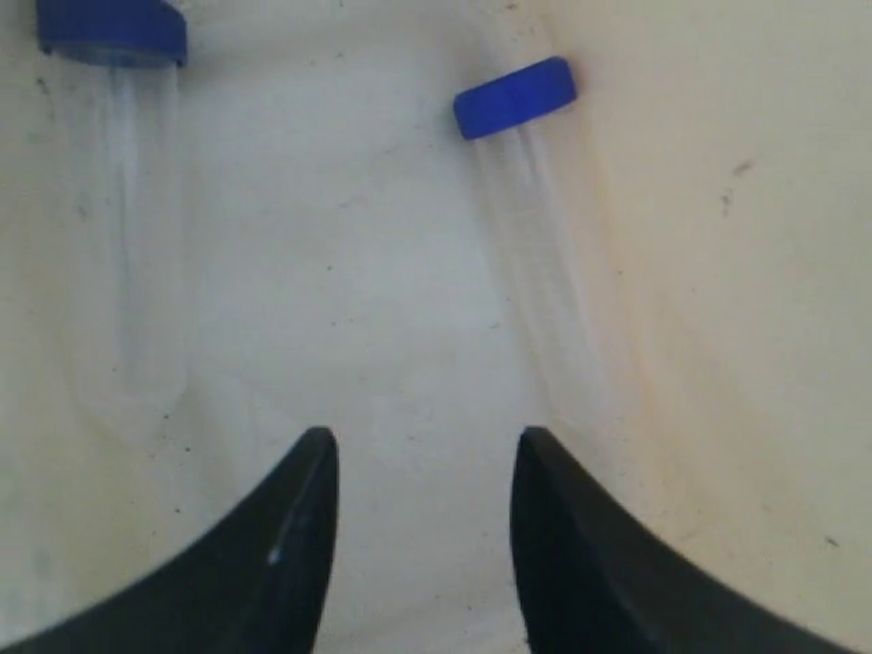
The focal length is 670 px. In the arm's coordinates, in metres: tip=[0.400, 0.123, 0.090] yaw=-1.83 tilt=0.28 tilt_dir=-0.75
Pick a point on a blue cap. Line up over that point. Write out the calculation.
Blue cap: pixel (101, 33)
Spot straight below the gripper: (387, 366)
Error right in the picture: about -0.072 m
Error up in the picture: about 0.087 m
Picture right, in the arm's axes = (cos(yaw), sin(yaw)) = (cos(-1.83), sin(-1.83)) = (-0.256, -0.967)
Picture up, in the arm's axes = (-sin(yaw), cos(yaw)) = (0.967, -0.256)
Move = error right * picture right + error up * picture up = -0.072 * (-0.256, -0.967) + 0.087 * (0.967, -0.256) = (0.103, 0.047) m
Target = tip + move = (0.400, 0.123) + (0.103, 0.047) = (0.503, 0.170) m
Length of the move = sqrt(0.103^2 + 0.047^2) = 0.113 m
Already lined up (within 0.02 m)? 0.113 >= 0.02, so no
